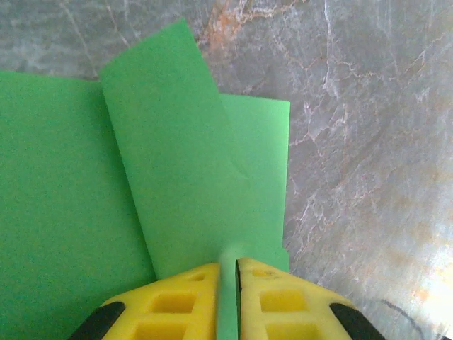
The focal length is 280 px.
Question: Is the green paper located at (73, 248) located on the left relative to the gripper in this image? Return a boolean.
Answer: true

